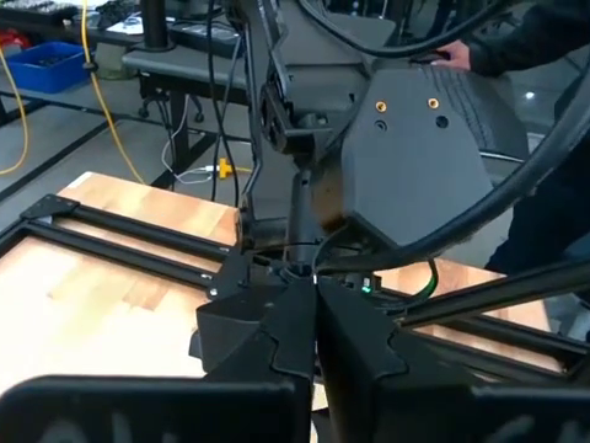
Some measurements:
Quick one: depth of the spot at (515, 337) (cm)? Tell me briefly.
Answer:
Looks like 48.7 centimetres.
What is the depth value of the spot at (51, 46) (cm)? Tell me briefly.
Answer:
It's 350.1 centimetres away.
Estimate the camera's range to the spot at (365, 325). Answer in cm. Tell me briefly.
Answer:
Estimated at 7.6 centimetres.
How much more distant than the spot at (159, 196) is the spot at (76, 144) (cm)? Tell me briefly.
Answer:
196.3 centimetres farther.
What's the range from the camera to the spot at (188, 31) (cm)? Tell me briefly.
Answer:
Approximately 83.4 centimetres.
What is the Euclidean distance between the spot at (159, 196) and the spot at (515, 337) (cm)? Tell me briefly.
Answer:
I'd say 55.7 centimetres.
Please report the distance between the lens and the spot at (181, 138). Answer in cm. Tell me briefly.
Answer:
246.3 centimetres or so.
